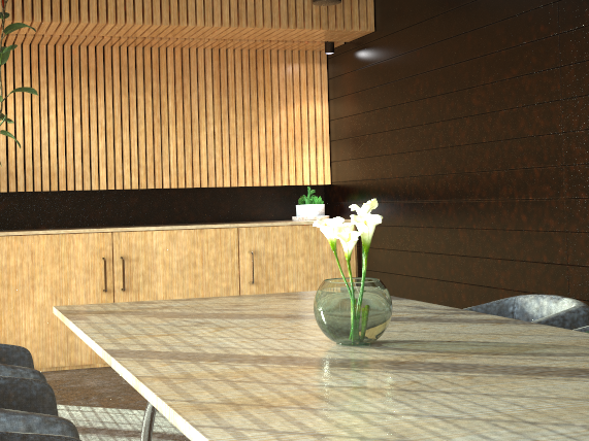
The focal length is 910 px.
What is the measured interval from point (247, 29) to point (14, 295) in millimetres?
3192

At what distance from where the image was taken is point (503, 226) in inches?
272

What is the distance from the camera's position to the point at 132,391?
7247 mm

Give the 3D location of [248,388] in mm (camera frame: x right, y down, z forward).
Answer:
(-137, 491, 2688)

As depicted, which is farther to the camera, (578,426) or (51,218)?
(51,218)

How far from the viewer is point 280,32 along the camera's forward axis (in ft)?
28.0

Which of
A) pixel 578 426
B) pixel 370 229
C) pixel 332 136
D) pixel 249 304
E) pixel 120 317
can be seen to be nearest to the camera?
pixel 578 426

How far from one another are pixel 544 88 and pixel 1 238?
4.70m

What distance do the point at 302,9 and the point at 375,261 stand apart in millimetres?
2481

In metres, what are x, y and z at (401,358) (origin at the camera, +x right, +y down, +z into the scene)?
(0.36, 0.47, 3.18)

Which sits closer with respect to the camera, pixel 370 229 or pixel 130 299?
pixel 370 229

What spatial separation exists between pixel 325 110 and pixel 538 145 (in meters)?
3.59

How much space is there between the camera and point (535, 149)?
6.52 m

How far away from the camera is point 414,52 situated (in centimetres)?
803

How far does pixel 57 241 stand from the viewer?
26.7 ft

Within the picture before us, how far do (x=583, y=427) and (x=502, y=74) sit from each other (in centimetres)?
495

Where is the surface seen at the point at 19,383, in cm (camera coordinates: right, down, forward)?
(-101, 60, 332)

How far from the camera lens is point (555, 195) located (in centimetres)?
635

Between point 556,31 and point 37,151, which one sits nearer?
point 556,31

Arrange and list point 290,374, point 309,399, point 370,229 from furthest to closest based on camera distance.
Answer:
point 370,229 → point 290,374 → point 309,399

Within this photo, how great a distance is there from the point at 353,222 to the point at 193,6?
5076mm

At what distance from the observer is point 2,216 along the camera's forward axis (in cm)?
873

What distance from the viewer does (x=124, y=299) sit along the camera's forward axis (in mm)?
8378
